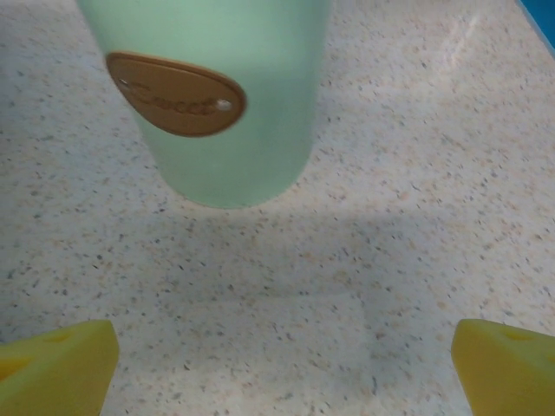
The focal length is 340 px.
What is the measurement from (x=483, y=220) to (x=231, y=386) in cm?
17.4

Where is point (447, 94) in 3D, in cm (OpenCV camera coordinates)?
(12.9, -9.0, 25.8)

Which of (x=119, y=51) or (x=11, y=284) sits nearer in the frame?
(x=119, y=51)

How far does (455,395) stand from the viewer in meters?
0.16

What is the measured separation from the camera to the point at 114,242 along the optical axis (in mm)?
196

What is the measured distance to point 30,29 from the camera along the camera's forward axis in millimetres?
284

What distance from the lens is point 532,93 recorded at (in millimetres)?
261

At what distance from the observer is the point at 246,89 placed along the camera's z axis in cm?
12.8

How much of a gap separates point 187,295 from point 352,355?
0.299 feet

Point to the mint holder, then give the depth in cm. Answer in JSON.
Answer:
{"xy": [225, 103], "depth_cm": 13.1}

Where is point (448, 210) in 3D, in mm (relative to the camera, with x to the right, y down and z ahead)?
(106, -1, 210)

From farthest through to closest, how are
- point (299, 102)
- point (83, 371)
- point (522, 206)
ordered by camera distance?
point (522, 206), point (299, 102), point (83, 371)

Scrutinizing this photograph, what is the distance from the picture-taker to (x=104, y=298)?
0.18 m

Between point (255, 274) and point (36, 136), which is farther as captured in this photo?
point (36, 136)

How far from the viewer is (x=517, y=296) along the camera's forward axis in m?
0.19

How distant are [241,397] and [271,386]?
1.5cm

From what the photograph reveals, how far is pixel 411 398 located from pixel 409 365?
1.5 cm

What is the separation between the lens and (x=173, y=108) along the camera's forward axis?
135mm
